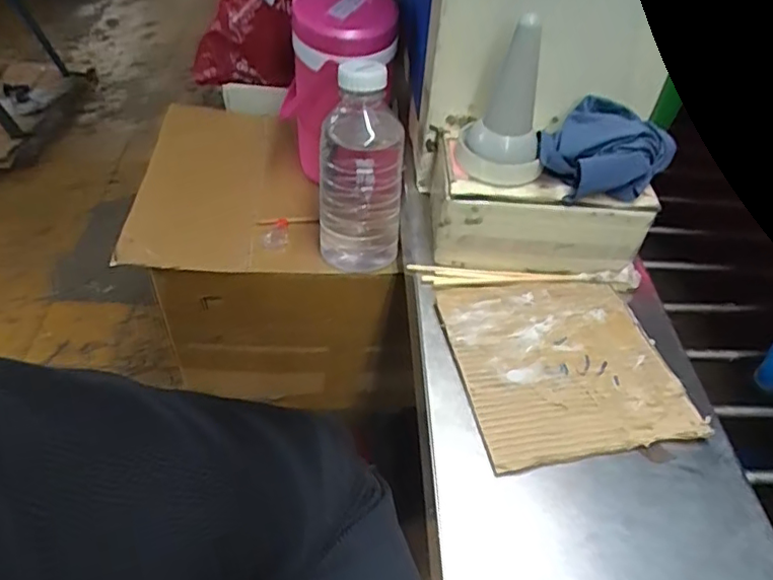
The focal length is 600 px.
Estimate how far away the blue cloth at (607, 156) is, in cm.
54.8
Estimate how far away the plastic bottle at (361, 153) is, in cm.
65.3
